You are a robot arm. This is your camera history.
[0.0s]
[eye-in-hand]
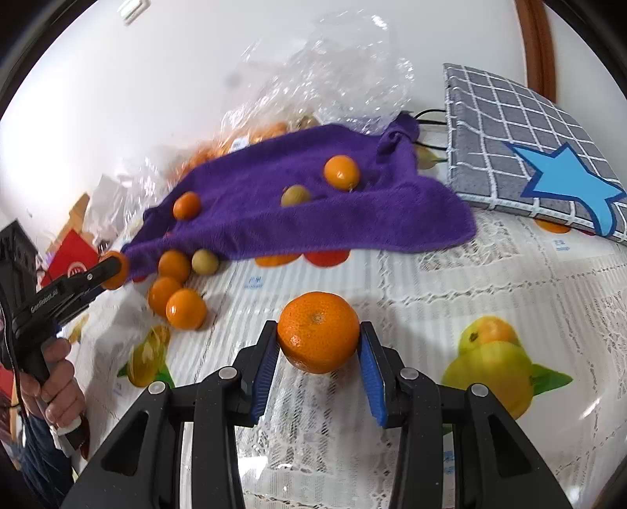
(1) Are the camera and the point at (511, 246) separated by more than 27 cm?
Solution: No.
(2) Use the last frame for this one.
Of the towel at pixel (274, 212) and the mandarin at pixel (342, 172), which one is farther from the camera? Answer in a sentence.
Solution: Of the mandarin at pixel (342, 172) and the towel at pixel (274, 212), the one sitting further away is the mandarin.
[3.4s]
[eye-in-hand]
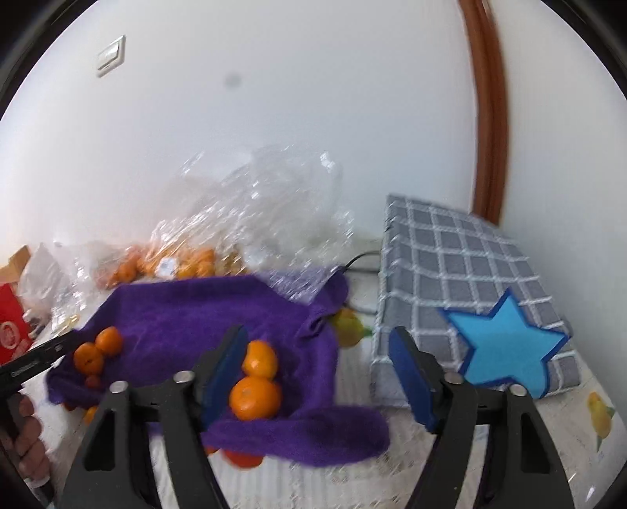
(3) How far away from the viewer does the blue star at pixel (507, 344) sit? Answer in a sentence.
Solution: Along the camera's viewing axis, the blue star at pixel (507, 344) is 18 cm out.
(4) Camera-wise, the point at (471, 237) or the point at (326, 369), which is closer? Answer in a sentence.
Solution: Looking at the point at (471, 237) and the point at (326, 369), what sits nearer the lens is the point at (326, 369).
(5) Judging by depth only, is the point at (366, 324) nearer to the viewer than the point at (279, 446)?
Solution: No.
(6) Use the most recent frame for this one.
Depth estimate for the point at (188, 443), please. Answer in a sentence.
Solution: Looking through the camera, the point at (188, 443) is about 4 cm away.
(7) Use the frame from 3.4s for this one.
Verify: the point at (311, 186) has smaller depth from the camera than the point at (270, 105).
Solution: Yes.
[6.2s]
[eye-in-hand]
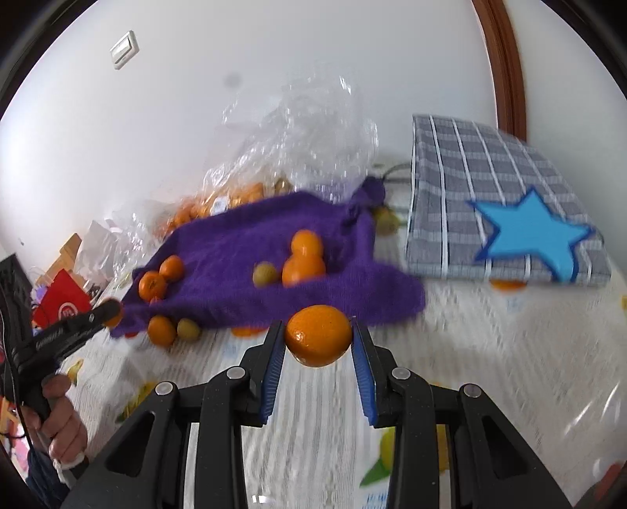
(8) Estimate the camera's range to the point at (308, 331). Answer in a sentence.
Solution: From the viewpoint of this photo, the point at (308, 331) is 11 cm away.
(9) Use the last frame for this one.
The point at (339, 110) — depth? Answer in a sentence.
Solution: Along the camera's viewing axis, the point at (339, 110) is 26 cm out.
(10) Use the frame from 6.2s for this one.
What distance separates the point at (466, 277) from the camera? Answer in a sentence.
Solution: The camera's distance to the point at (466, 277) comes out to 18 cm.
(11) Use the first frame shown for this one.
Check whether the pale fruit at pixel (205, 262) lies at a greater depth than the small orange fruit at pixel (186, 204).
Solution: No.
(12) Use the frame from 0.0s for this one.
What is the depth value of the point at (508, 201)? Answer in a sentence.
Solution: In camera coordinates, the point at (508, 201) has a depth of 14 cm.
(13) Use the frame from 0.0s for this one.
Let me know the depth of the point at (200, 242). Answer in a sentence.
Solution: The point at (200, 242) lies at roughly 20 cm from the camera.
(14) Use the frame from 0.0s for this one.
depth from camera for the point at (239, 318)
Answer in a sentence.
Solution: The z-distance from the camera to the point at (239, 318) is 16 cm.
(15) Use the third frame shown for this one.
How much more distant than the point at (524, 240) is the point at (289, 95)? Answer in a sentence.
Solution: Taking the point at (524, 240) as the reference, the point at (289, 95) is farther away by 8 cm.
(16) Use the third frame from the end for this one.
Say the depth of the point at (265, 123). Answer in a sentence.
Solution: The distance from the camera to the point at (265, 123) is 39 cm.
